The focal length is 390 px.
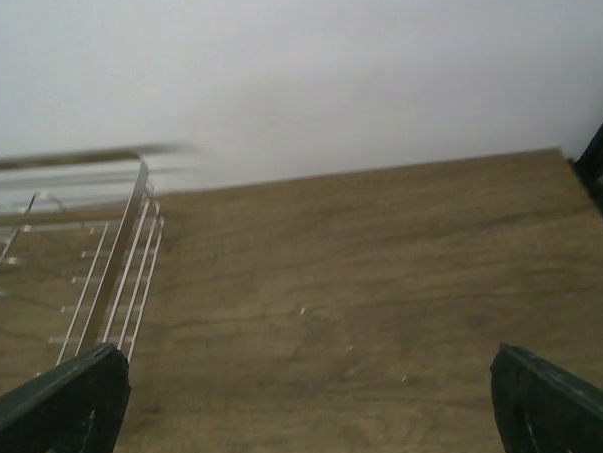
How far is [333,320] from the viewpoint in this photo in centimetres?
35.2

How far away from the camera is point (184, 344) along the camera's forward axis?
1.171ft

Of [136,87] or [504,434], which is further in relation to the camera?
[136,87]

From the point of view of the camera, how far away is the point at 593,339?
0.31 m

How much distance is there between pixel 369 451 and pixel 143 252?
29.7 centimetres

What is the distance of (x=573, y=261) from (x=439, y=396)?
0.590 ft

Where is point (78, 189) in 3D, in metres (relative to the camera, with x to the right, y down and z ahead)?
(-0.264, -0.044, 0.460)

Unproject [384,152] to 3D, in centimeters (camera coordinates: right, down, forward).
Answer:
(9.2, -8.2, 43.3)

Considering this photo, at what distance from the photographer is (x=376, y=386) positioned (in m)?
0.31

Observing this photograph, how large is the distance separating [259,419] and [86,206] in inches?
13.26

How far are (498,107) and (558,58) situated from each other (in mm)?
62

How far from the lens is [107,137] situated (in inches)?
15.77

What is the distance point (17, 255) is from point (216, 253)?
0.24 m

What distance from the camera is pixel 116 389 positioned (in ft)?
0.29

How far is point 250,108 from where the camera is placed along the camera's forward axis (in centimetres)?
37.9

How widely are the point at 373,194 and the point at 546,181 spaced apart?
0.600ft

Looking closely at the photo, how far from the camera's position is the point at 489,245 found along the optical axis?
37.5 centimetres

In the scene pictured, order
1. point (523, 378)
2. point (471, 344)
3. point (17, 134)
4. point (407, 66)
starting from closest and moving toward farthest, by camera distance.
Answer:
1. point (523, 378)
2. point (471, 344)
3. point (407, 66)
4. point (17, 134)

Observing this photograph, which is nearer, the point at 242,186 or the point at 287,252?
the point at 287,252

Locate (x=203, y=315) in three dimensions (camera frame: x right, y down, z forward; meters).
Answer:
(-0.093, 0.085, 0.372)

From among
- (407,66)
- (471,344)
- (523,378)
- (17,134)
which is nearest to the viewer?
(523,378)

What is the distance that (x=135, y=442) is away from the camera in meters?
0.31

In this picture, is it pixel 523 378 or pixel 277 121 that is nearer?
pixel 523 378
